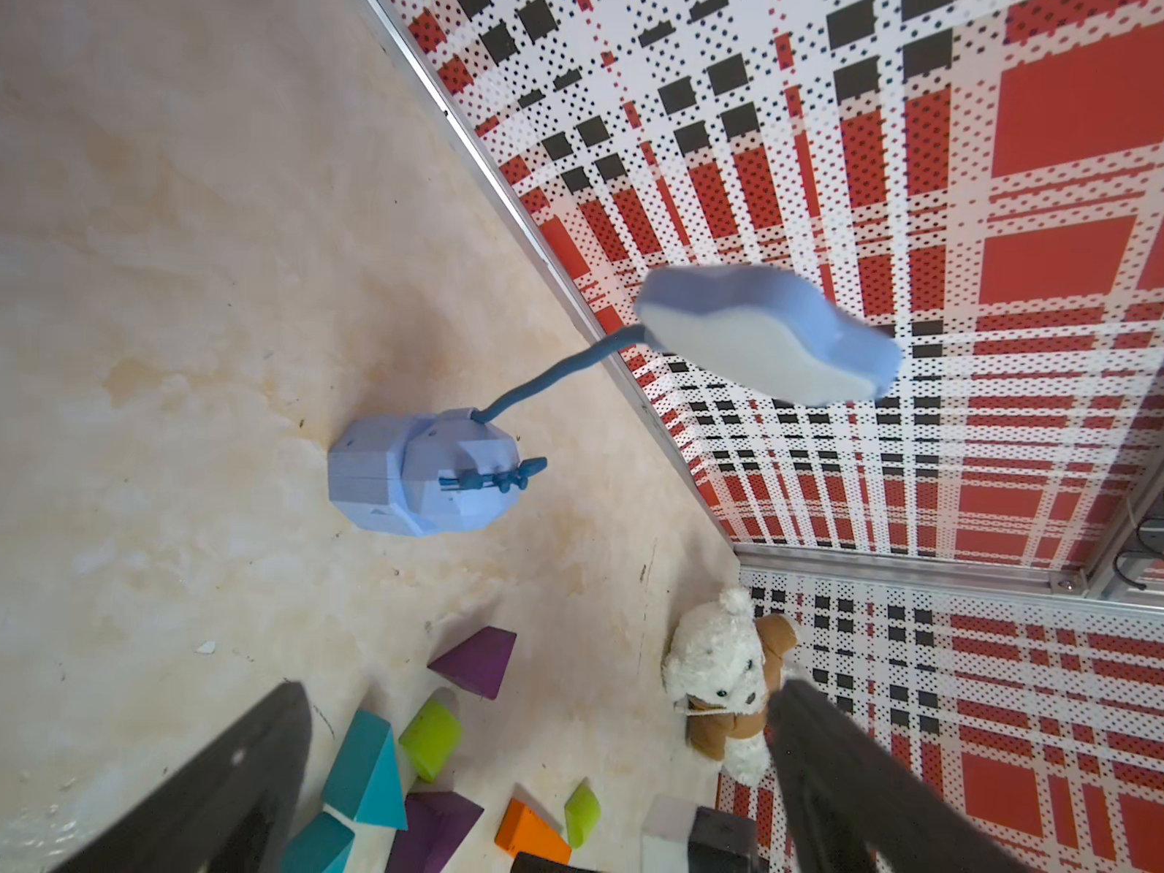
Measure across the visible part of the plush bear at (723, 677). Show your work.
Physical span ~ 21.6 cm
Edge pixels: (707, 757), (743, 588)
Span in pixels = sqrt((743 - 707)**2 + (757 - 588)**2) = 173 px
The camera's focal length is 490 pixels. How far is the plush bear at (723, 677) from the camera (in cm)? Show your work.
Depth = focal length * physical span / span in pixels = 490 * 21.6 / 173 = 61.2 cm
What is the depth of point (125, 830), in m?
0.062
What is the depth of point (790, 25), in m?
0.285
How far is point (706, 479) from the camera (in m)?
0.772
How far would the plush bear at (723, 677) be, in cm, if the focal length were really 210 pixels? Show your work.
Depth = focal length * physical span / span in pixels = 210 * 21.6 / 173 = 26.2 cm
